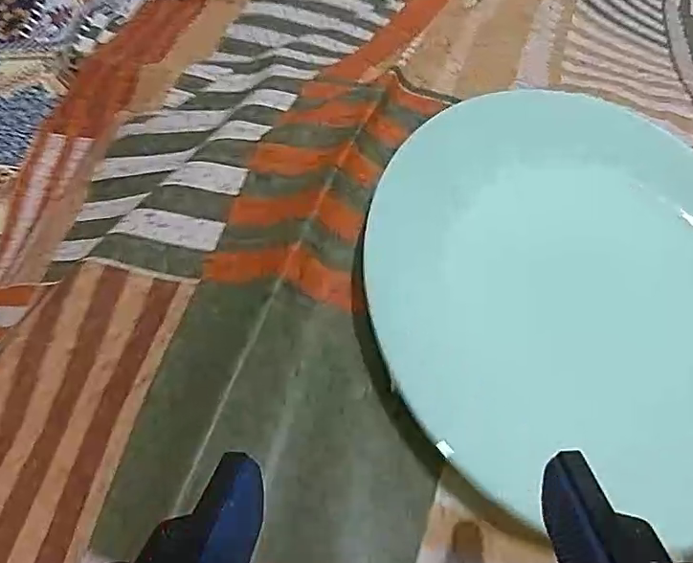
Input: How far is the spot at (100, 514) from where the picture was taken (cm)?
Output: Around 16 centimeters.
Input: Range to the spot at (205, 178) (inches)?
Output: Looks like 9 inches.
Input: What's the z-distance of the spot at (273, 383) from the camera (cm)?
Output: That's 17 centimeters.
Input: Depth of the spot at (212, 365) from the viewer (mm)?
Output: Roughly 173 millimeters from the viewpoint.
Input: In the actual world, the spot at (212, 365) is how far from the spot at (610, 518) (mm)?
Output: ~124 millimeters
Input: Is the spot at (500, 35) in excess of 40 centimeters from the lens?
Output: nope
